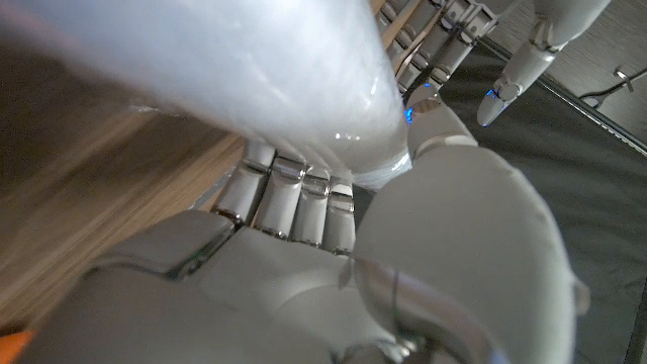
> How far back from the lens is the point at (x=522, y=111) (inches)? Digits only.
26.4
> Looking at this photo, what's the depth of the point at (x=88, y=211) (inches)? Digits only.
5.4
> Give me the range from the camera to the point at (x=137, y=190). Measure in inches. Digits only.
6.1
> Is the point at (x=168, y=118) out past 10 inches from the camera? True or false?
false
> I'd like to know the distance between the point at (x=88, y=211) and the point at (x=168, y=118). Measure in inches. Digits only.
2.8
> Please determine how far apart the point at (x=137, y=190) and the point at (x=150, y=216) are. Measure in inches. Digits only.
1.4
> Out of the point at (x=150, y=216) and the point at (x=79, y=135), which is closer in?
point at (x=79, y=135)
